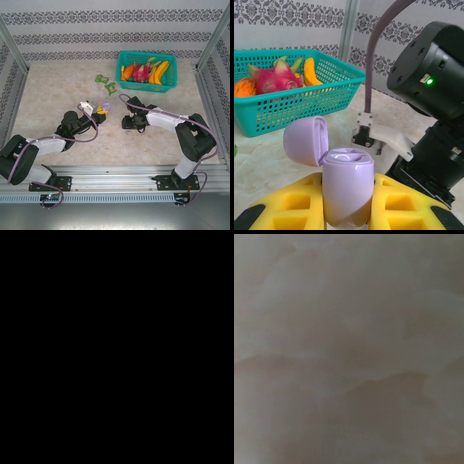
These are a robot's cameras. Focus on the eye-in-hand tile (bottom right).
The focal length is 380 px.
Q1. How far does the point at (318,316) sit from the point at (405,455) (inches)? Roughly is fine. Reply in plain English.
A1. The estimated distance from the point at (318,316) to the point at (405,455) is 2 inches.

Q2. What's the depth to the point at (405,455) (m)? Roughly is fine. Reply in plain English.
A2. Seen from the camera, the point at (405,455) lies at a depth of 0.11 meters.

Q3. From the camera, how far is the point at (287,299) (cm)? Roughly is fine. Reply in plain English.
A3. Seen from the camera, the point at (287,299) lies at a depth of 11 centimeters.

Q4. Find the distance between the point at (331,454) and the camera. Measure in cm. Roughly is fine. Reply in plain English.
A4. The z-distance from the camera to the point at (331,454) is 11 centimeters.

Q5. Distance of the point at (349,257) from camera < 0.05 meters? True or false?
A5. false

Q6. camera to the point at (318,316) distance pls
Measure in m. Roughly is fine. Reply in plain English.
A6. From the viewpoint of this photo, the point at (318,316) is 0.11 meters away.

